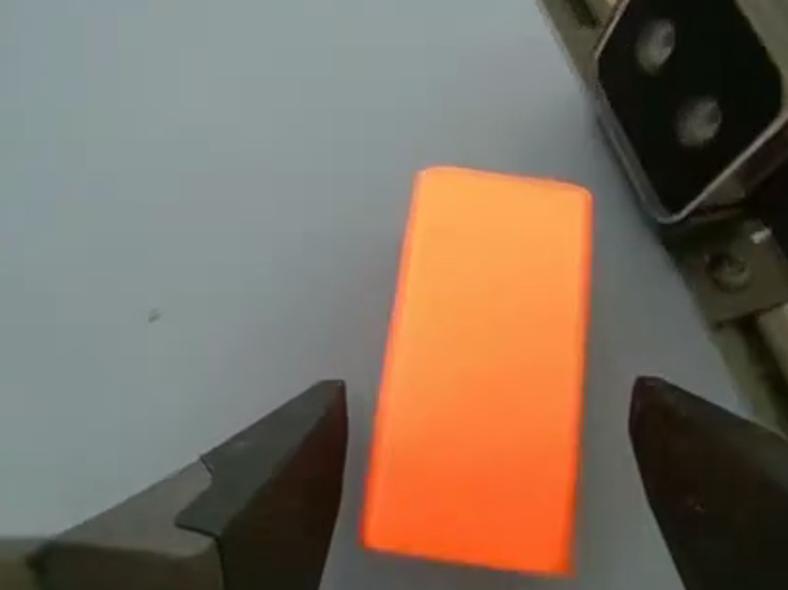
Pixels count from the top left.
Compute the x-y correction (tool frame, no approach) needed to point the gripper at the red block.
Aiming the tool tip at the red block without moving forward requires 0.3 centimetres to the left and 1.4 centimetres up.

